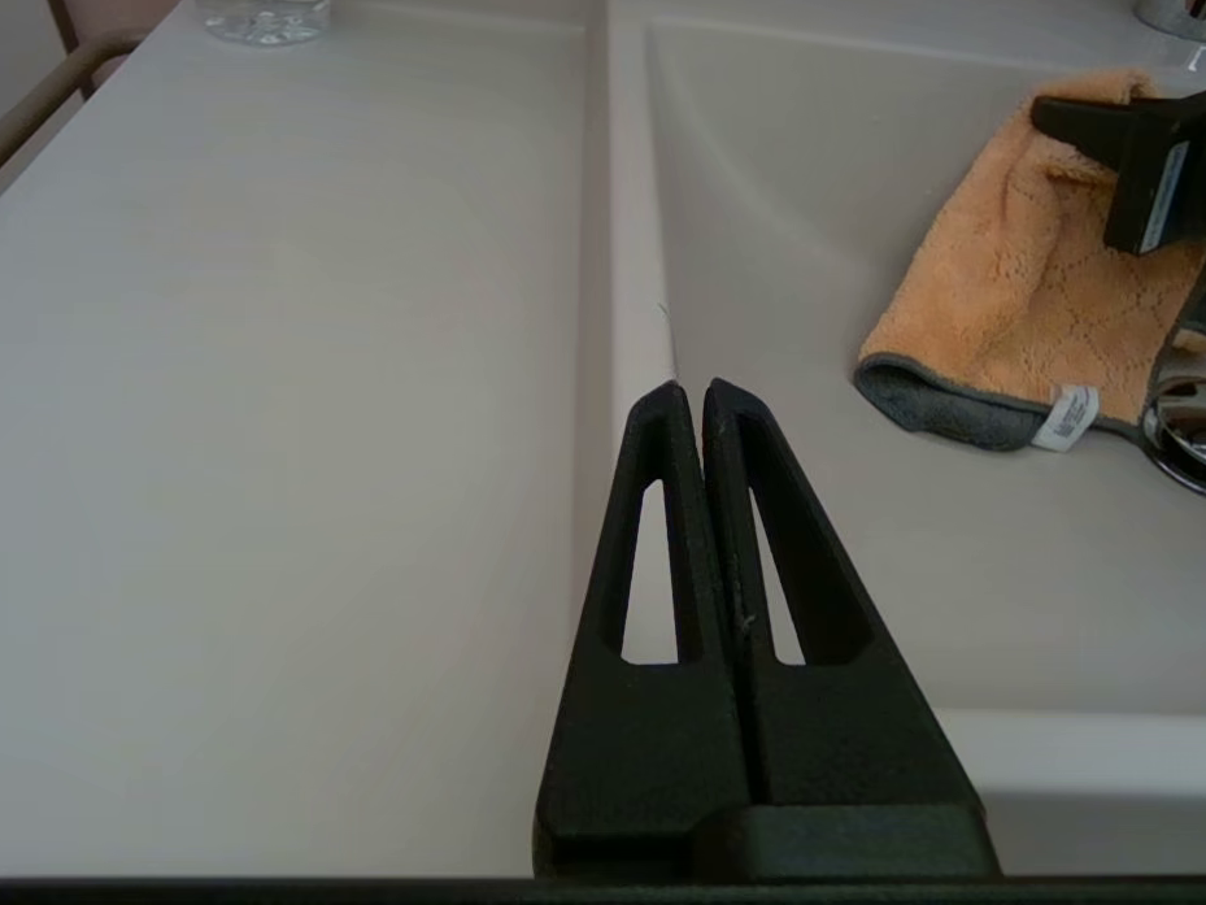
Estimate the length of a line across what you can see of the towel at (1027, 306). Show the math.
Real size ≈ 12.3 cm
Edge pixels: (928, 234), (1147, 393)
Size in pixels = sqrt((1147 - 928)^2 + (393 - 234)^2) = 271 px
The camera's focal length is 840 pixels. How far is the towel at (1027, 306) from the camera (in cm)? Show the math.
Distance = focal length * real size / size in pixels = 840 * 12.3 / 271 = 38.1 cm
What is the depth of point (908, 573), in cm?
32.4
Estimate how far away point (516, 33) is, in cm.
46.9
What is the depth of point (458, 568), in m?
0.23
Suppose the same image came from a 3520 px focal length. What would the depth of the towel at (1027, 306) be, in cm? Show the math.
Distance = focal length * real size / size in pixels = 3520 * 12.3 / 271 = 159.8 cm
